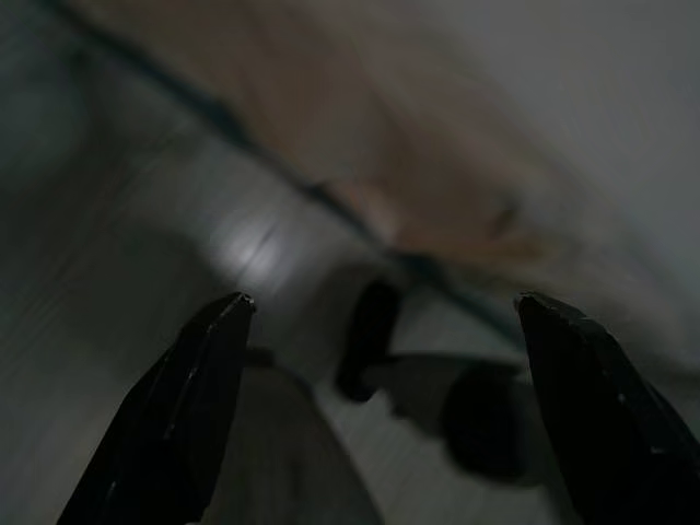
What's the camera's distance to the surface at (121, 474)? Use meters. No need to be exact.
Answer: 0.06 m
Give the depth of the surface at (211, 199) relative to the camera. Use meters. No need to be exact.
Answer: 0.60 m
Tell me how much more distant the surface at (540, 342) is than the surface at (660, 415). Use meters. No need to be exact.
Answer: 0.03 m
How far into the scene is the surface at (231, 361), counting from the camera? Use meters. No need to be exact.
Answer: 0.10 m
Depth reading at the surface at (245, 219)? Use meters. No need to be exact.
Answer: 0.61 m
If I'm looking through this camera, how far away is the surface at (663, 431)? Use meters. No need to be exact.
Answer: 0.07 m
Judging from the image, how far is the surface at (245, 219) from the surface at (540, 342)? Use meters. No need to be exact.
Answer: 0.55 m
